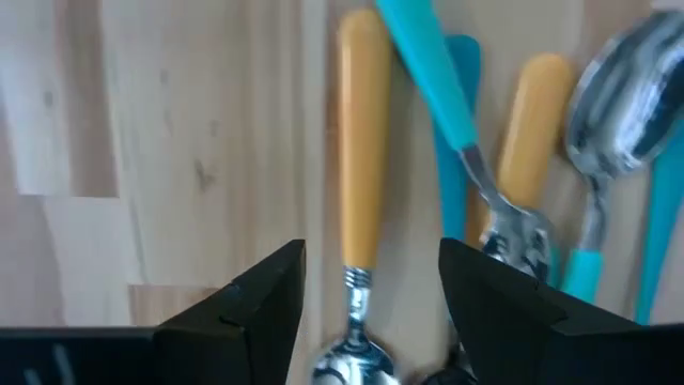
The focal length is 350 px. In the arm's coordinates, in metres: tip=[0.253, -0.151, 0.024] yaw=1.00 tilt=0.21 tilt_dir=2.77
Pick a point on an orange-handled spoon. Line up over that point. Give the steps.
Orange-handled spoon: pixel (362, 182)
Going straight down, the gripper lands at: (372, 228)
Error right in the picture ~ -0.004 m
Error up in the picture ~ 0.019 m
Picture right, in the arm's axes = (cos(yaw), sin(yaw)) = (cos(1.00), sin(1.00)) = (0.540, 0.841)
Picture up, in the arm's axes = (-sin(yaw), cos(yaw)) = (-0.841, 0.540)
Move = error right * picture right + error up * picture up = -0.004 * (0.540, 0.841) + 0.019 * (-0.841, 0.540) = (-0.018, 0.007) m
Goal = tip + move = (0.253, -0.151) + (-0.018, 0.007) = (0.235, -0.144) m
Length of the move = sqrt((-0.018)**2 + 0.007**2) = 0.019 m
Already lined up (within 0.02 m)? 0.019 < 0.02, so yes
